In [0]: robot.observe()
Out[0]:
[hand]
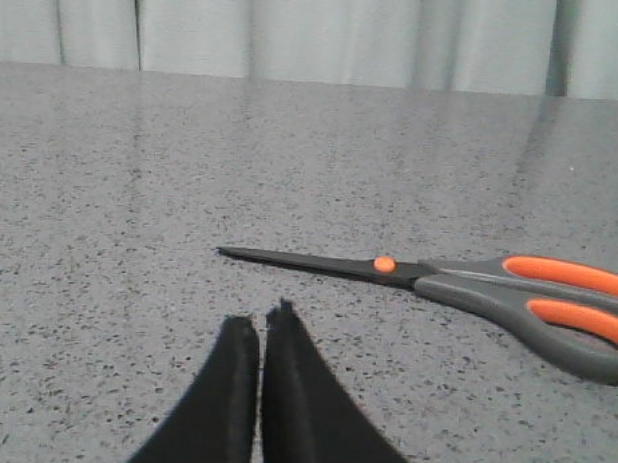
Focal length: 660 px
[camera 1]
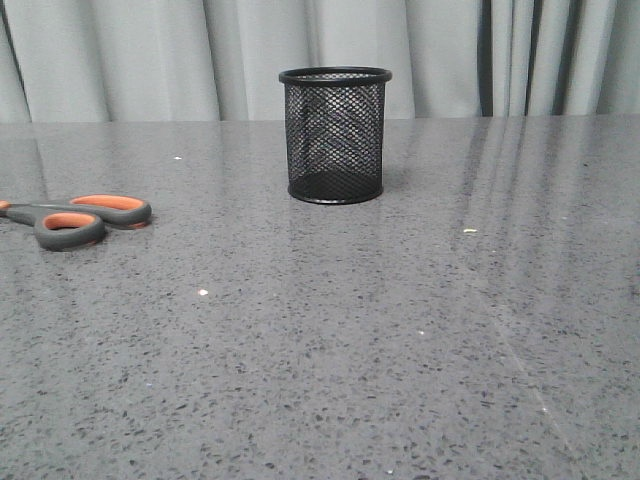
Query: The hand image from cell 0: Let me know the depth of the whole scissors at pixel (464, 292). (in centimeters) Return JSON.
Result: {"value_cm": 30.4}
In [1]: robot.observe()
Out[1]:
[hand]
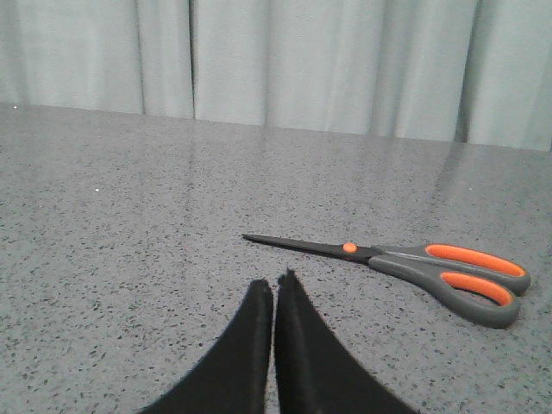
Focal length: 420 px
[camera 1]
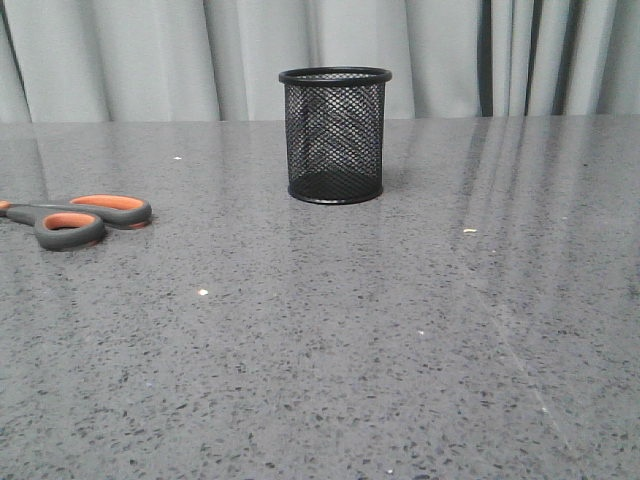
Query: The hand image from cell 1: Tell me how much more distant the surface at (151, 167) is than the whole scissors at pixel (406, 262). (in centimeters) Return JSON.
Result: {"value_cm": 14.4}
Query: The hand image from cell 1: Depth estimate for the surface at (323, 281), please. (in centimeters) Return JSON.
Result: {"value_cm": 28.6}
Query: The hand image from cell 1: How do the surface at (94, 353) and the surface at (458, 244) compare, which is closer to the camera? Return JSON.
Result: {"value": "surface at (94, 353)"}
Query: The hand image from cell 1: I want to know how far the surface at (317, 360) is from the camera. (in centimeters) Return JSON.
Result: {"value_cm": 7.6}
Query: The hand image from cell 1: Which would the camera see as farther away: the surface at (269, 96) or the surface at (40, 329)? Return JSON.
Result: {"value": "surface at (269, 96)"}
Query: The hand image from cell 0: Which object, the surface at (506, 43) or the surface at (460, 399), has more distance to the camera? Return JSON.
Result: {"value": "surface at (506, 43)"}
